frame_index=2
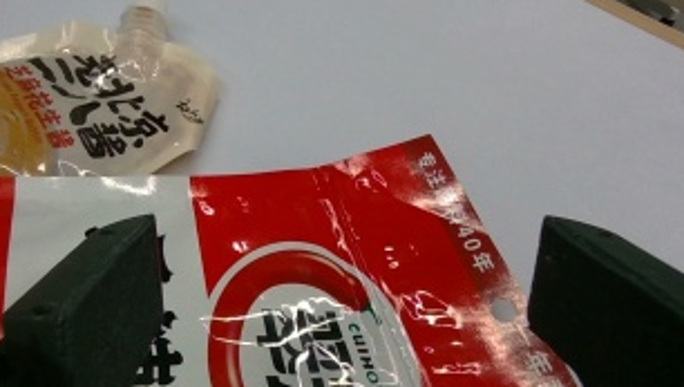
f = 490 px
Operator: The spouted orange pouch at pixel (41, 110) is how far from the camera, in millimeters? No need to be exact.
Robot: about 168 millimeters
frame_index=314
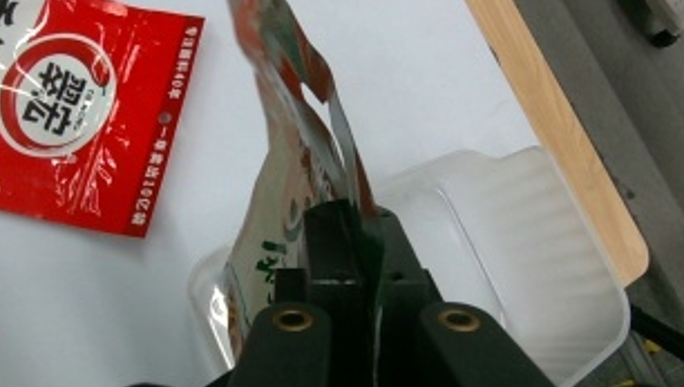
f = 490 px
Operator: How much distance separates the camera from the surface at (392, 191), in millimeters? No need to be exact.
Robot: about 362 millimeters
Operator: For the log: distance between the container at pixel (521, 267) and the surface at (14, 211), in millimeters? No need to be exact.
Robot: about 327 millimeters
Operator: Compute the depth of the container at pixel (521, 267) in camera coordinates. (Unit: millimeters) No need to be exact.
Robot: about 355 millimeters
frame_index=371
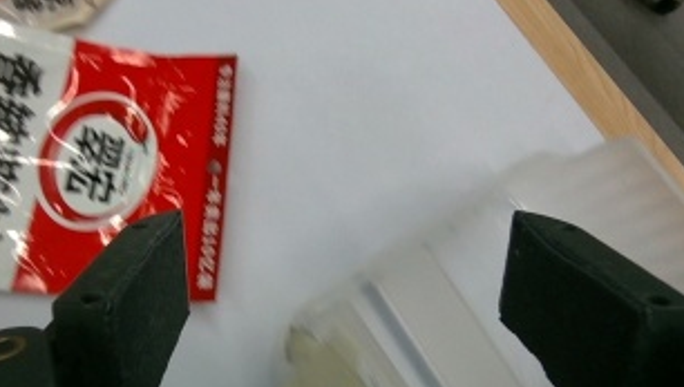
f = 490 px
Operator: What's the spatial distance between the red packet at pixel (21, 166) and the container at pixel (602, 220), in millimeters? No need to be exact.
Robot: about 344 millimeters
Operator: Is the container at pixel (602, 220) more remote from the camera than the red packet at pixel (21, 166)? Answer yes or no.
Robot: yes
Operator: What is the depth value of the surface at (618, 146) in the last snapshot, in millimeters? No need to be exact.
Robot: about 290 millimeters
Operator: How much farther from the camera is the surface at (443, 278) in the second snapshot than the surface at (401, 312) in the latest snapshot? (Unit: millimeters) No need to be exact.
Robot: 65 millimeters
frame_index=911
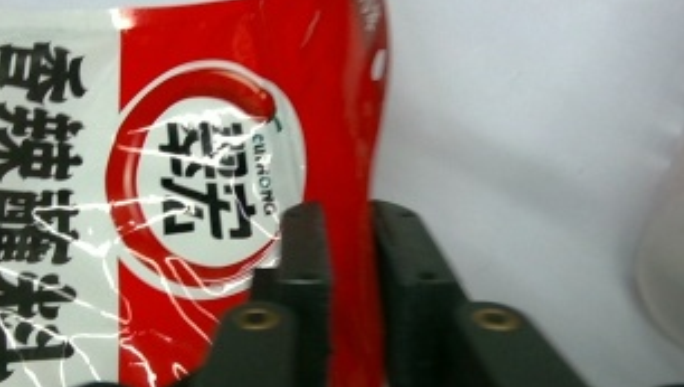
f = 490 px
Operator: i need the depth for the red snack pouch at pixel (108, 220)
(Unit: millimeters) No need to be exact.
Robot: about 134 millimeters
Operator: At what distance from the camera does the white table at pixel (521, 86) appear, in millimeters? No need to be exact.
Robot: about 187 millimeters
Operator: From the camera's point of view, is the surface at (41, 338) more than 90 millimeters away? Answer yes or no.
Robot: yes
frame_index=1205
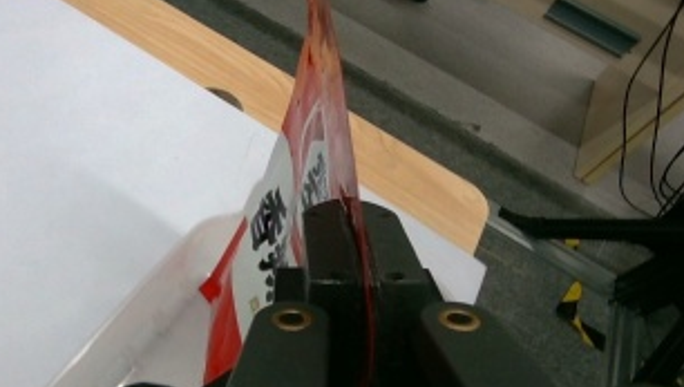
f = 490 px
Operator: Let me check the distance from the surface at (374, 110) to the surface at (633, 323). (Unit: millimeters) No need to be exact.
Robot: about 853 millimeters
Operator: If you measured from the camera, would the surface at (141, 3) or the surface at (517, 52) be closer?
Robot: the surface at (141, 3)
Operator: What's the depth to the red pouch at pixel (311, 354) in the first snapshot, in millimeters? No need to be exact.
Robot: about 149 millimeters
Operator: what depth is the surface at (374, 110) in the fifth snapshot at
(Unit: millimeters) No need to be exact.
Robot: about 1396 millimeters
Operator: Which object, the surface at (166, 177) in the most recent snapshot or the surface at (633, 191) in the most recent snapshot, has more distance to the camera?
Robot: the surface at (633, 191) in the most recent snapshot
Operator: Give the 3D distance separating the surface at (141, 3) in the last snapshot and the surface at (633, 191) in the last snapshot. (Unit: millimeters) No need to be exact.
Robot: about 1448 millimeters
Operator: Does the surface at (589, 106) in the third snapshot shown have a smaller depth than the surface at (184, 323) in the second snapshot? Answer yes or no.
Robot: no
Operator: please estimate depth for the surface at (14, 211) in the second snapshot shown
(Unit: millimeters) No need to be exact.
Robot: about 252 millimeters
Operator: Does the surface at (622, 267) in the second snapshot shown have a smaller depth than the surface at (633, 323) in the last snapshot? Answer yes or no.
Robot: yes
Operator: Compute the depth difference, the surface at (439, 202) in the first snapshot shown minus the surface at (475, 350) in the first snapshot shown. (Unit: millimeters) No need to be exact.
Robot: about 33 millimeters
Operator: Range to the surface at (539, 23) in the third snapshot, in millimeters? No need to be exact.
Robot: about 478 millimeters
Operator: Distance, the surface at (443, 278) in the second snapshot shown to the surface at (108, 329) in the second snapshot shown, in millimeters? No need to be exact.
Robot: about 227 millimeters
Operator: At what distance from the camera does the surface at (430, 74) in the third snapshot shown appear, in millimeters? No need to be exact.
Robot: about 377 millimeters
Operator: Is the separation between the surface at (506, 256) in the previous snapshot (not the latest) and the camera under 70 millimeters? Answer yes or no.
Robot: no
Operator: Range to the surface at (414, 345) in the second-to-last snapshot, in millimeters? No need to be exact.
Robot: about 76 millimeters
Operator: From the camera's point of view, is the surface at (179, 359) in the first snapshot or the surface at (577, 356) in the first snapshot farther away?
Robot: the surface at (179, 359) in the first snapshot
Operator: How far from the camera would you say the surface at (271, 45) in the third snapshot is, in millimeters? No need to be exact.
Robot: about 338 millimeters
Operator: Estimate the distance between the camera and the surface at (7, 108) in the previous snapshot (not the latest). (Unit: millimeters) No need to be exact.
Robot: about 146 millimeters
